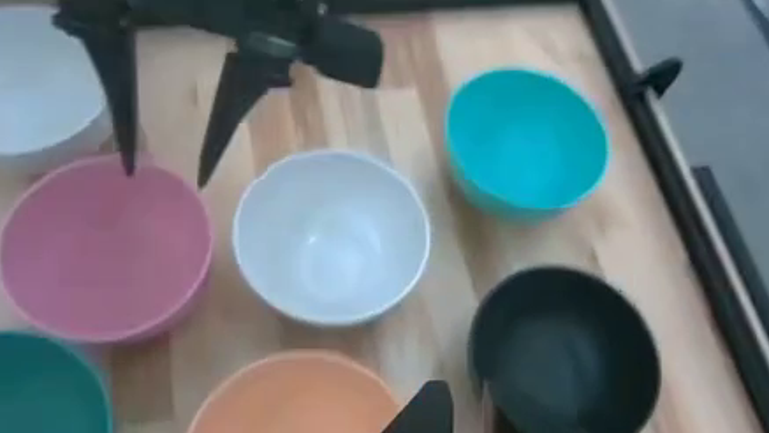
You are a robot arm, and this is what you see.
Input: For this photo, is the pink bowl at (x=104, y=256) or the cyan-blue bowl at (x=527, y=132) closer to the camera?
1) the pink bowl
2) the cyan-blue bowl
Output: 1
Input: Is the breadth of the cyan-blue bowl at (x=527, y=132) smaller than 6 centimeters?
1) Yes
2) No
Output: 2
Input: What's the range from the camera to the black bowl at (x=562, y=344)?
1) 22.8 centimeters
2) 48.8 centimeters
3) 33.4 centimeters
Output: 2
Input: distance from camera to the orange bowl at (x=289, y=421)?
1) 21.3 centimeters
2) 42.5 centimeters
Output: 2
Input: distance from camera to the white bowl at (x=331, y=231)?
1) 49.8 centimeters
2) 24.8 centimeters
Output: 1
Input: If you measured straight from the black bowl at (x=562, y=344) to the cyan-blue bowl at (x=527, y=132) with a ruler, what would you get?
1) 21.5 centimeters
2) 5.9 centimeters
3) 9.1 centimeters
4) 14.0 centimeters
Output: 1
